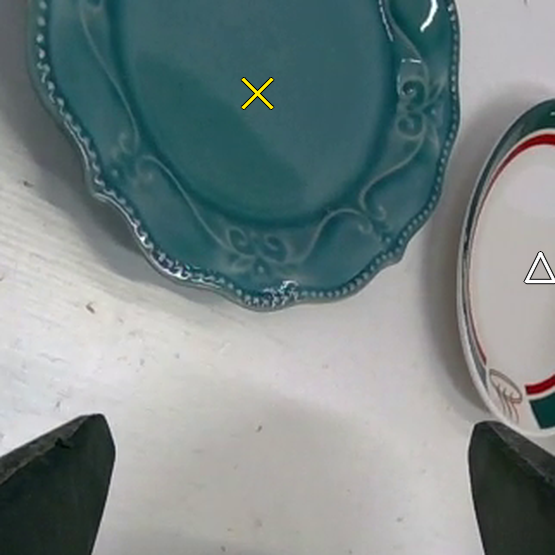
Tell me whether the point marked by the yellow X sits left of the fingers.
yes

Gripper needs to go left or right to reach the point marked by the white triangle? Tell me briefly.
Right!

